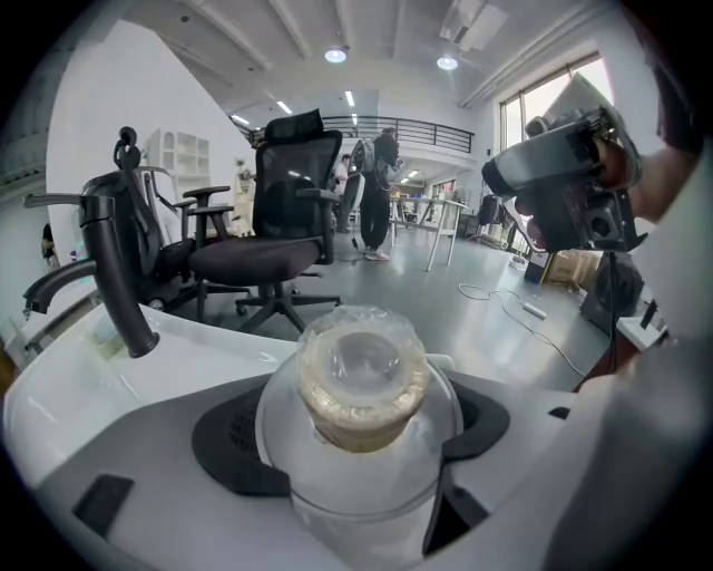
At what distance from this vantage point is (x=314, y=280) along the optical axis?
144.4 cm

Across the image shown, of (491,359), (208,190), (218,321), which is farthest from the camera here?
(218,321)

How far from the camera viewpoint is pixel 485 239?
377.1cm

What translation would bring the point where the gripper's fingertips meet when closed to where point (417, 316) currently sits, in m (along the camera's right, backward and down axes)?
(0.391, -0.911, 0.132)

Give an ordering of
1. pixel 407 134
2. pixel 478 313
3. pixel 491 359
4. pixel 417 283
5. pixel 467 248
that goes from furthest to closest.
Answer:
1. pixel 407 134
2. pixel 467 248
3. pixel 417 283
4. pixel 478 313
5. pixel 491 359

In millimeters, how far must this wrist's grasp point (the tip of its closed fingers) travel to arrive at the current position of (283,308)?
779

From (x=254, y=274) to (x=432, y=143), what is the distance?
622.4cm

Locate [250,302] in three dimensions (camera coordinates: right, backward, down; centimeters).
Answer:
(-59.7, -87.1, 9.1)

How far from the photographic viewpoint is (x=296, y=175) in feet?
2.439

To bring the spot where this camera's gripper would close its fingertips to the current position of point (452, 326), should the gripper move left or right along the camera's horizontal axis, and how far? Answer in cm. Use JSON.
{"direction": "right", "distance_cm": 59.4}

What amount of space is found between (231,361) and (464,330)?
3.604 ft

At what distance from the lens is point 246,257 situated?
1.563ft

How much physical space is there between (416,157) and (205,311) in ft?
19.590

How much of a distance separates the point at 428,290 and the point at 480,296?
0.497 metres

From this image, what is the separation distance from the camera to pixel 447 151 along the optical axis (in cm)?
395.6

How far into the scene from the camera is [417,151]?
409.0cm

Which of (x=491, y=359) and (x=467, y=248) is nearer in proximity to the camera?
(x=491, y=359)

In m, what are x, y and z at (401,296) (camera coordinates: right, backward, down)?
(0.356, -1.238, 0.069)

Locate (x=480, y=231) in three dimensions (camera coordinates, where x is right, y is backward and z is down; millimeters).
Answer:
(3452, -3838, -1522)

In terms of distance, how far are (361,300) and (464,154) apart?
610.8 centimetres

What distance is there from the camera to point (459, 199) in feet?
14.079

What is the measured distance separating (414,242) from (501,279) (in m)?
1.708

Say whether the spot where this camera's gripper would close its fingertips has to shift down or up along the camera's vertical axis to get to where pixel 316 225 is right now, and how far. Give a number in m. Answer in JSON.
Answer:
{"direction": "up", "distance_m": 0.374}

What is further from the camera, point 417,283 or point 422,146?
point 422,146

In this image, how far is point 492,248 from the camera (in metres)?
3.418

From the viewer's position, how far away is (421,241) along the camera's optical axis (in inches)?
124.63

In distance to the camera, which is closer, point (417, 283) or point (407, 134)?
point (417, 283)
